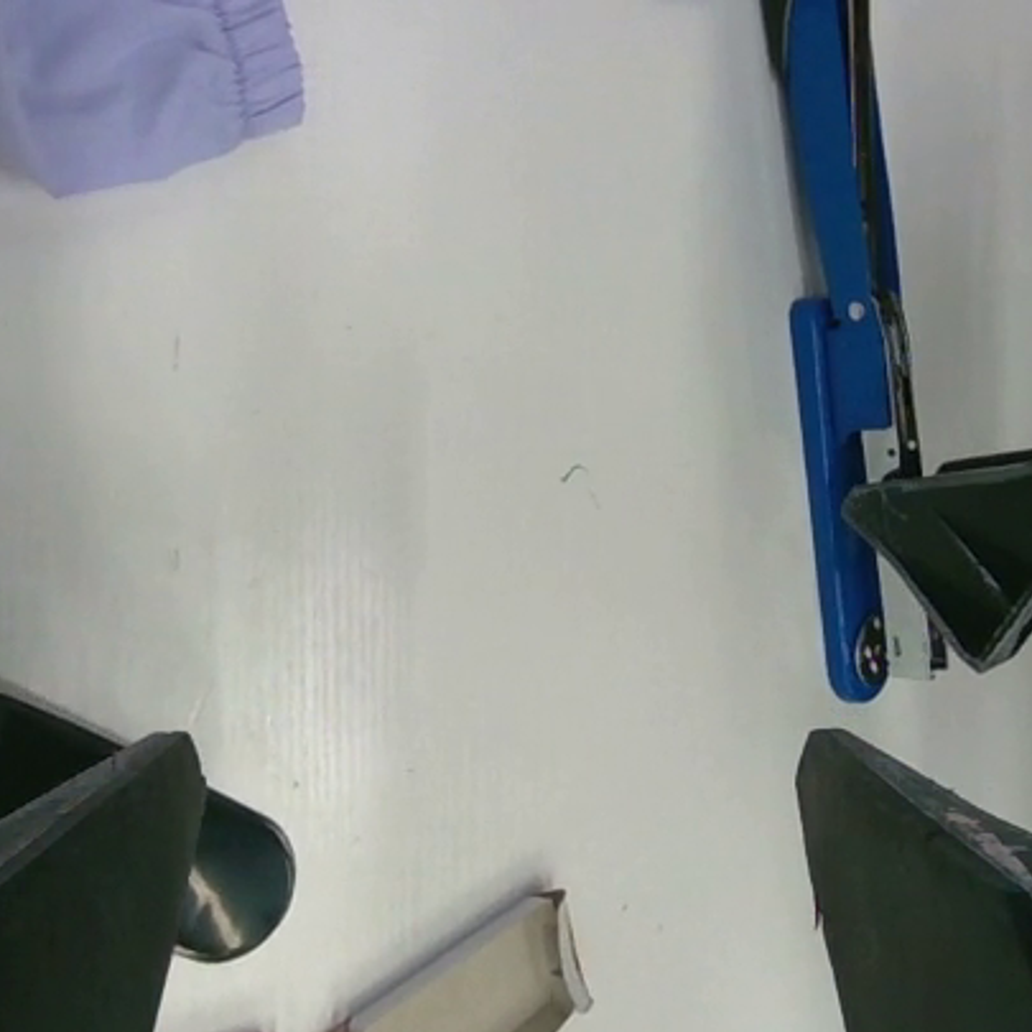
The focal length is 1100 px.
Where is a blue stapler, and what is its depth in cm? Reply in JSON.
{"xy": [849, 329], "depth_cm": 37.5}
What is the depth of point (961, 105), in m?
0.451
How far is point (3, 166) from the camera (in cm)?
20.9
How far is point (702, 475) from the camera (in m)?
0.356
